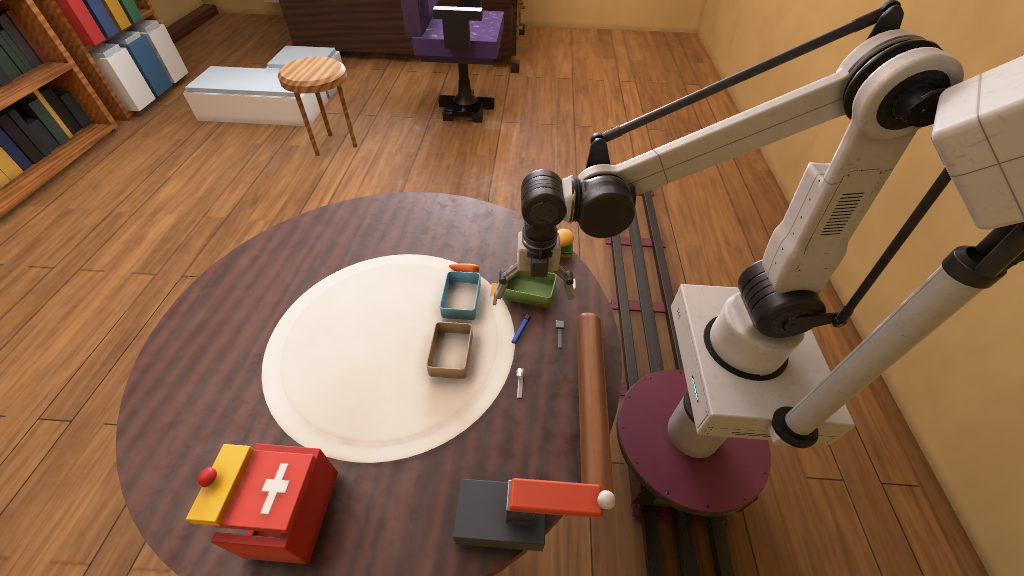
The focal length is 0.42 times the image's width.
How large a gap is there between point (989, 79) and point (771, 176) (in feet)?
8.68

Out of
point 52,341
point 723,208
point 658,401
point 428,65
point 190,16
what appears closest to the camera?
point 658,401

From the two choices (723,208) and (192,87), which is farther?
(192,87)

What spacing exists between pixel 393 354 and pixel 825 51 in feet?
9.08

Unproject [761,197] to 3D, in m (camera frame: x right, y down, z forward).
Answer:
(1.494, -0.542, 2.705)

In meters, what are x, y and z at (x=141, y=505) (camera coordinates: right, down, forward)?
(-0.700, 0.411, 0.854)

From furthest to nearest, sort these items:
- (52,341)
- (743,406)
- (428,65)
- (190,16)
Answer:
(190,16)
(428,65)
(52,341)
(743,406)

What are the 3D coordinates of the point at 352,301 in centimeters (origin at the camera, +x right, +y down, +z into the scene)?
(-41.8, 3.5, 118.5)

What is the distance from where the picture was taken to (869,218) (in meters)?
2.02

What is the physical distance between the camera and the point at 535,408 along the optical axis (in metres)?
1.00

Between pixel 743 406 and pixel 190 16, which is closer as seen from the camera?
pixel 743 406

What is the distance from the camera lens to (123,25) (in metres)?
3.00

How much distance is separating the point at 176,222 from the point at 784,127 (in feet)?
9.44

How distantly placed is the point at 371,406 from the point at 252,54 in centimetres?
423.8

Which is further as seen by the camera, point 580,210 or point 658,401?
point 658,401

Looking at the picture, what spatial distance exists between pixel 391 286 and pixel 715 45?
4.06m

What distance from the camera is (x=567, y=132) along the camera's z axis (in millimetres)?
3167

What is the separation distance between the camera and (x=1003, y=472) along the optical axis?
140.1 cm

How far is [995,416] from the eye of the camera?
4.709ft

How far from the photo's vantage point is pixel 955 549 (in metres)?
1.47

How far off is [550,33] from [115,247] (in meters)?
3.90

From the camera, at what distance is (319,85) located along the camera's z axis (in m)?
2.54

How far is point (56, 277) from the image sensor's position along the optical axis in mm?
2193
